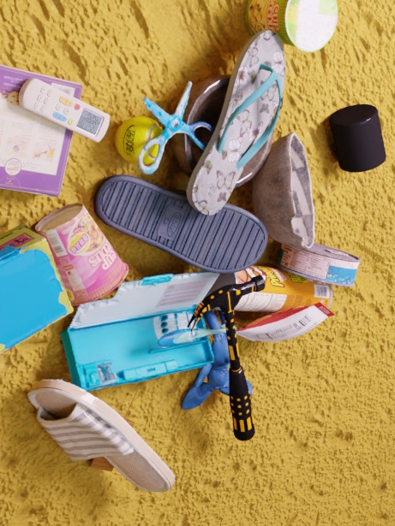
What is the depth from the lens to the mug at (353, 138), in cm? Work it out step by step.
Edge pixels: (351, 105), (362, 171)
Actual size parallel to the image plane ≈ 11.1 cm
Apparent size = √((362 - 351)² + (171 - 105)²) = 67 px
Focal length ≈ 790 px
Depth = focal length · actual size / apparent size = 790 · 11.1 / 67 = 130.9 cm
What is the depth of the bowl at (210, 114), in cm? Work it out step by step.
Edge pixels: (194, 86), (254, 175)
Actual size parallel to the image plane ≈ 15.4 cm
Apparent size = √((254 - 194)² + (175 - 86)²) = 107 px
Depth = focal length · actual size / apparent size = 790 · 15.4 / 107 = 113.7 cm
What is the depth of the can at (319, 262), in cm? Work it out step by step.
Edge pixels: (279, 252), (356, 274)
Actual size parallel to the image plane ≈ 13.0 cm
Apparent size = √((356 - 279)² + (274 - 252)²) = 80 px
Depth = focal length · actual size / apparent size = 790 · 13.0 / 80 = 128.4 cm
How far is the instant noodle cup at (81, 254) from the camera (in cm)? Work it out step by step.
Edge pixels: (59, 208), (105, 296)
Actual size parallel to the image plane ≈ 13.0 cm
Apparent size = √((105 - 59)² + (296 - 208)²) = 99 px
Depth = focal length · actual size / apparent size = 790 · 13.0 / 99 = 103.7 cm
